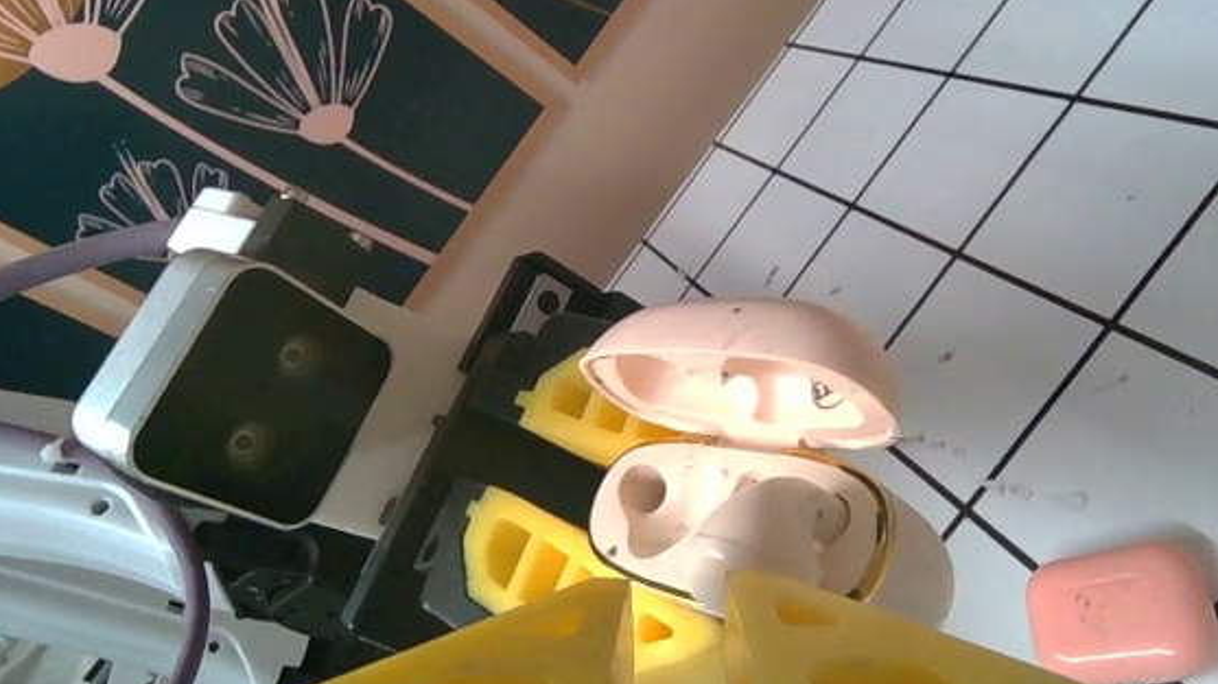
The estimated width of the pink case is 5.9 centimetres.
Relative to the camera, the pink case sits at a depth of 28.5 centimetres.
